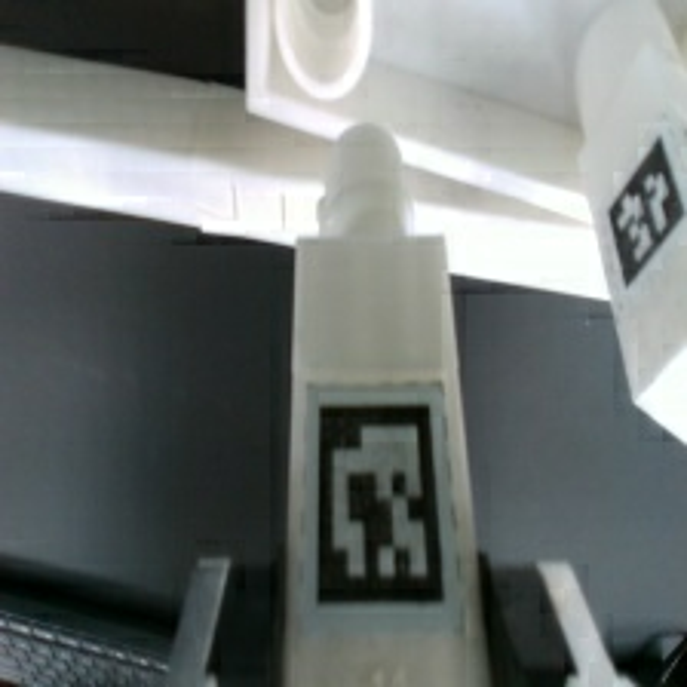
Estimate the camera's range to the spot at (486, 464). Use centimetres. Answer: 31.4
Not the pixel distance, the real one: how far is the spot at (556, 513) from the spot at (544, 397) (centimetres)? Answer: 7.6
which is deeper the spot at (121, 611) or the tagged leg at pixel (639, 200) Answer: spot at (121, 611)
